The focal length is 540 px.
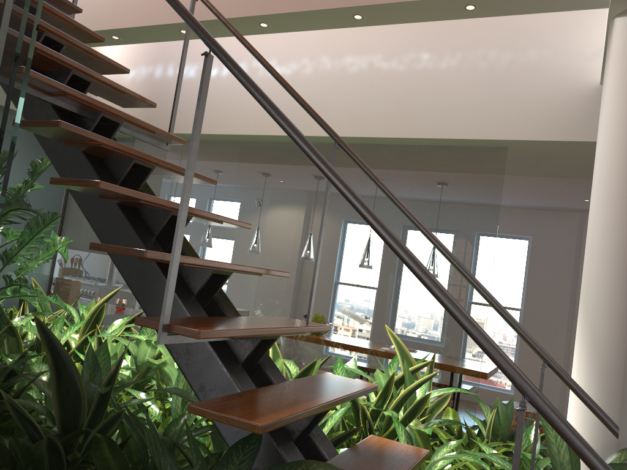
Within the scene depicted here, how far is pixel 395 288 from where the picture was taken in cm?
335

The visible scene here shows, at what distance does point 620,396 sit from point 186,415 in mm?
1559

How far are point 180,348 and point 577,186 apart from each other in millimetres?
4467

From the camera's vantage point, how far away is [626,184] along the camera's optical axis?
2.04 metres

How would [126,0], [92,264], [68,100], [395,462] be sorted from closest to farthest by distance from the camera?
[395,462] < [68,100] < [126,0] < [92,264]

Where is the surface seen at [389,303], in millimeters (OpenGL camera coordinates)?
(467, -426, -3355)

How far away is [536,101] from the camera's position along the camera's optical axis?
300 centimetres

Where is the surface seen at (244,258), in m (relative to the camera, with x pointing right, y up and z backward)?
(-0.49, -0.17, -3.85)

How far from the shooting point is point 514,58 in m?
3.09

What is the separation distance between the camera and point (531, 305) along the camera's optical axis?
286 inches

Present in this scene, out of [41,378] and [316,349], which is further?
[316,349]

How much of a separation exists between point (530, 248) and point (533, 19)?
487 centimetres

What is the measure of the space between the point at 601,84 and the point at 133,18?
273 centimetres

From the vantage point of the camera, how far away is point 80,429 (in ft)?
5.84

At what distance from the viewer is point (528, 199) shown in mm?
5861

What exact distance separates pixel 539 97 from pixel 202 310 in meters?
2.31

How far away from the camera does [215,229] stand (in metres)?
3.99

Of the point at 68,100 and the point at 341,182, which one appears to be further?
the point at 68,100

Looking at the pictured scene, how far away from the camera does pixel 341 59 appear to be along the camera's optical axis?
11.7 feet

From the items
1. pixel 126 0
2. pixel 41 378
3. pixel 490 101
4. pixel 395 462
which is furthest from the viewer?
pixel 126 0

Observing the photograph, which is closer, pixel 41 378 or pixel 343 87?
pixel 41 378

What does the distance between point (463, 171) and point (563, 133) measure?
0.59 meters

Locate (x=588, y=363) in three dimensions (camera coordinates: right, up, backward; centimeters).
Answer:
(103, -48, -204)
